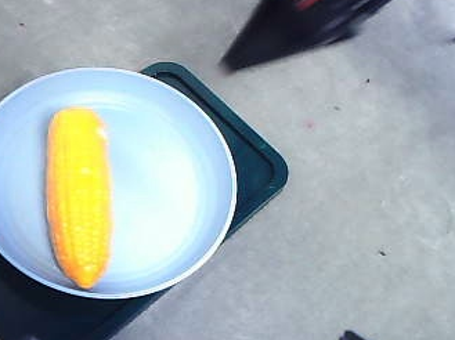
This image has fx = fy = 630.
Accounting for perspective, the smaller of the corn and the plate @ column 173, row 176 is the corn.
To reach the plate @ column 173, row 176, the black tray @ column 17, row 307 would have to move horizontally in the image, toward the right.
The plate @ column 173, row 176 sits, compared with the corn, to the right in the photo.
